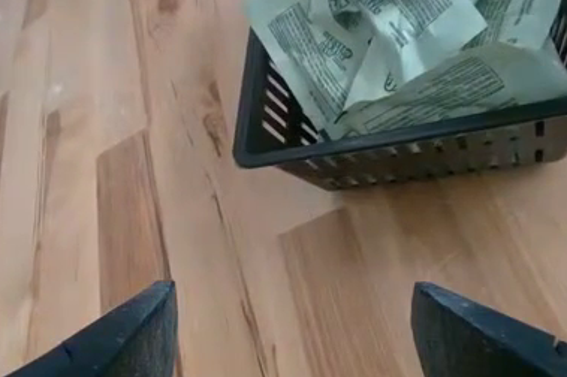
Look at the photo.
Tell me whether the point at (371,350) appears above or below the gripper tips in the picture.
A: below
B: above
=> A
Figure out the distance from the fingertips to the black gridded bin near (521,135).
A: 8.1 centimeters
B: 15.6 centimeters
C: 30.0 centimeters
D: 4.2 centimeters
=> A
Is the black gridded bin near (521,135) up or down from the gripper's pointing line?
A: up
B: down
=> A
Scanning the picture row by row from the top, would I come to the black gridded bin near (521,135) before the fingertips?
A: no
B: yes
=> B
